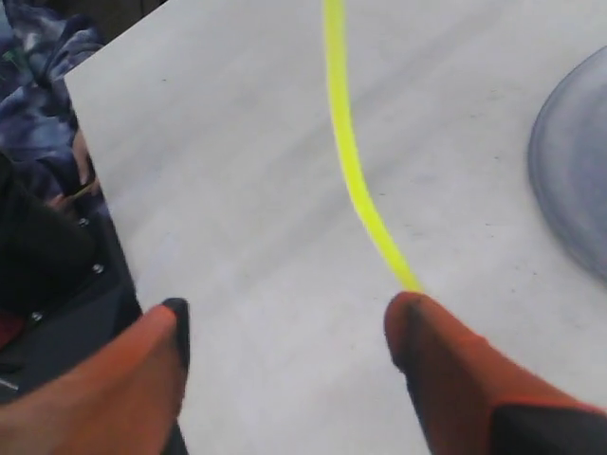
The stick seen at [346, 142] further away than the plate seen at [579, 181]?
yes
